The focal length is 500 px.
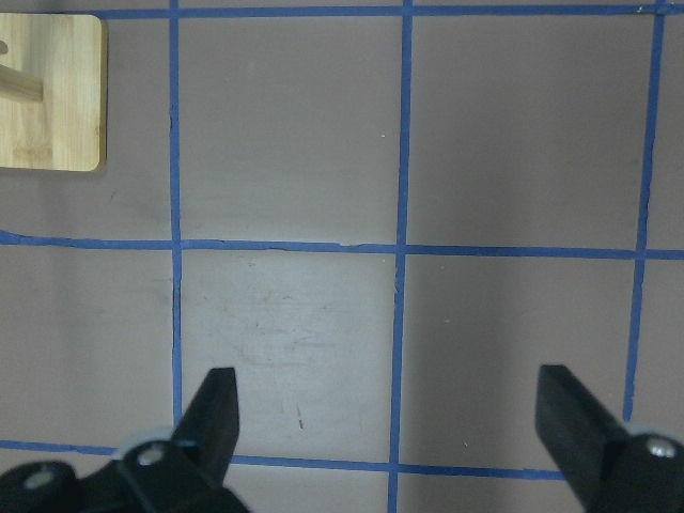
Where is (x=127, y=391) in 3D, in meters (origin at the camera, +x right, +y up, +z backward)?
(-0.248, -0.152, -0.555)

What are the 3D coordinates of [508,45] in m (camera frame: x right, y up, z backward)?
(0.155, 0.207, -0.493)

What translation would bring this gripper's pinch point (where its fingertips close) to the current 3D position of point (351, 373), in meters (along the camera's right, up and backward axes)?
(-0.011, -0.089, -0.376)

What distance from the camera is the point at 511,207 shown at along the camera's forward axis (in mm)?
508

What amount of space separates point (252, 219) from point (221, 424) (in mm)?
414

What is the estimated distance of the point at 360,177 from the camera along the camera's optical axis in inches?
20.30

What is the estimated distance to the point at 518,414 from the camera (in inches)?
20.75

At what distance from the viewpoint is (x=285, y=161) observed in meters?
0.52

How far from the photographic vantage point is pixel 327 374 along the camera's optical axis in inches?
21.16

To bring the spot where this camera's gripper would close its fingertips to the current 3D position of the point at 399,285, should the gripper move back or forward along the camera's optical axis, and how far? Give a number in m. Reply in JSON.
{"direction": "forward", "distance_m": 0.364}

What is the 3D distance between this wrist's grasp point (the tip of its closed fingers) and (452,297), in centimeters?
37.3

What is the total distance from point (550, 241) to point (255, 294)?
12.24 inches

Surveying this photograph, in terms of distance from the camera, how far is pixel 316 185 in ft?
1.70

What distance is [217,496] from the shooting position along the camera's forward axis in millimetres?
80

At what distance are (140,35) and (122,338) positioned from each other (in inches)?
12.71

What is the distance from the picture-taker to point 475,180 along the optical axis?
50.8cm

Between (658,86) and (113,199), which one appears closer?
(658,86)

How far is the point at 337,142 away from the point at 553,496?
0.44 metres

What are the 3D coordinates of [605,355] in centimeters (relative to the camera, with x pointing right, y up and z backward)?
(26.3, -10.4, -51.5)

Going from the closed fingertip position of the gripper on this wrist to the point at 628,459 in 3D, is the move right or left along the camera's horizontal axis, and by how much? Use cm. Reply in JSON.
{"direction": "right", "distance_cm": 4.2}

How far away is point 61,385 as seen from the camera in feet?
1.84

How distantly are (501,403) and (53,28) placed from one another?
24.08 inches

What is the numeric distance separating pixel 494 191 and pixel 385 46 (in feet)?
0.60

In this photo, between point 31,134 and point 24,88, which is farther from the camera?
point 31,134
